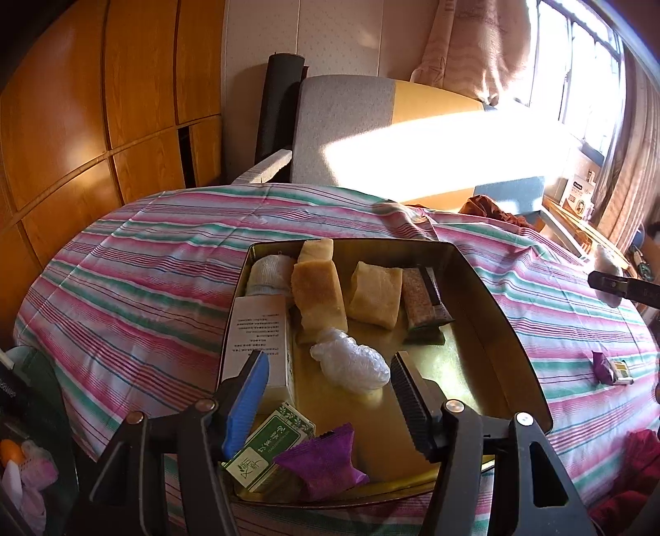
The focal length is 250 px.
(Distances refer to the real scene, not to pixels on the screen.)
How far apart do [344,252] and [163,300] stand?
9.94 inches

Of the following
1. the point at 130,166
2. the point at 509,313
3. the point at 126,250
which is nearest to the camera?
the point at 509,313

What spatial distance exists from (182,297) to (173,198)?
0.377 meters

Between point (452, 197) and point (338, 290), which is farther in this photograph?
point (452, 197)

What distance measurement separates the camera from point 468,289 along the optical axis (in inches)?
11.30

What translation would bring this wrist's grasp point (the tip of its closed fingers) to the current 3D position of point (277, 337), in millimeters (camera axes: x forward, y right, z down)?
(67, -40, 4)

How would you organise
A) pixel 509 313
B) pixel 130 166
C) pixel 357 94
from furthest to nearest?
pixel 357 94
pixel 130 166
pixel 509 313

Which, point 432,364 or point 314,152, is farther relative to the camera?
point 314,152

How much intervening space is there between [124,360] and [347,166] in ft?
3.146

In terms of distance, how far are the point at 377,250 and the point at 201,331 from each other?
24.0 cm

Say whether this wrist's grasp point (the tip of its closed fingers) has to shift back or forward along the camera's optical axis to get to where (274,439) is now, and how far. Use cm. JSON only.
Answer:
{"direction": "forward", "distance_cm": 2.2}

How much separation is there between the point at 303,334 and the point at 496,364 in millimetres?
217

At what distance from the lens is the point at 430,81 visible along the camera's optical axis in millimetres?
766

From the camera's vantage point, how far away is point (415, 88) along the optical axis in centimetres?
71.6

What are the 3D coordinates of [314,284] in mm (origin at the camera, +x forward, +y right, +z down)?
(219, -12, -4)

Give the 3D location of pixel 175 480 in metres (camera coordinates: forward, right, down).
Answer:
(0.138, -0.129, 0.163)

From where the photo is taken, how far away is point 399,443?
0.601ft

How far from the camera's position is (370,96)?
75.9cm

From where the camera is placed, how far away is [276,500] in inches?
5.36

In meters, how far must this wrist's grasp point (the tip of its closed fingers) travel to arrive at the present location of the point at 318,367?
0.115

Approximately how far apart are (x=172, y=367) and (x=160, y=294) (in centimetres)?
12.7

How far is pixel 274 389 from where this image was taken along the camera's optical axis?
0.168 metres

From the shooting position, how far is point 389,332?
0.273m

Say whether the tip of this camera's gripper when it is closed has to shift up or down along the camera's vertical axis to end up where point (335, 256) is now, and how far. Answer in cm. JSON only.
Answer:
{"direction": "up", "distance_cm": 7.7}

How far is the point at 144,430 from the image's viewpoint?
0.055 m

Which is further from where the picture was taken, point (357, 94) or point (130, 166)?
point (357, 94)

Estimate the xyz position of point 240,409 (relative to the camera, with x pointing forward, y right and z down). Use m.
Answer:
(0.076, -0.030, 0.041)
